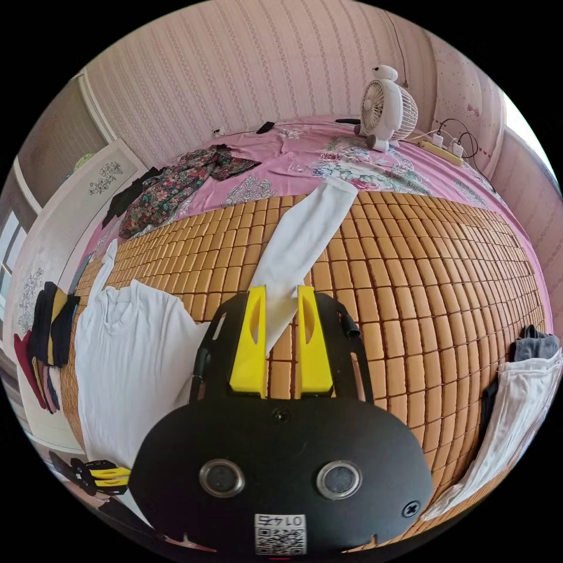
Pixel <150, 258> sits 312 millimeters from the camera.
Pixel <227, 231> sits 280 millimeters from the camera.
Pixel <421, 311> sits 151 millimeters from the camera.
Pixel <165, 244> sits 315 millimeters from the camera.
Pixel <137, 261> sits 332 millimeters from the camera.
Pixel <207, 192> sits 386 millimeters from the camera.
